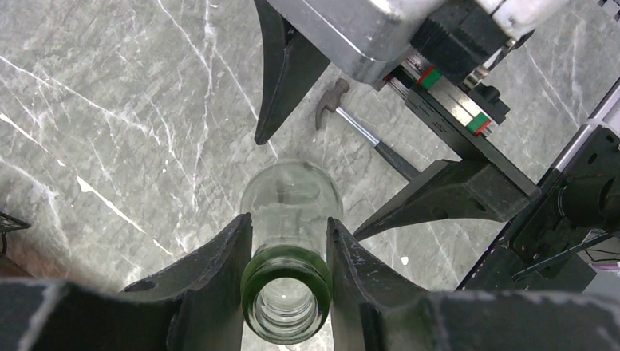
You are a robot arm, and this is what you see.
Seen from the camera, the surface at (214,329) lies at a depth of 8.2 cm.
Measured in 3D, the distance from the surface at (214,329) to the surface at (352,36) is 7.7 cm.
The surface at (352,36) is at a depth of 8.1 cm.
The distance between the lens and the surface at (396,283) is 7.8 cm.
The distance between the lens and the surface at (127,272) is 38.8 cm.
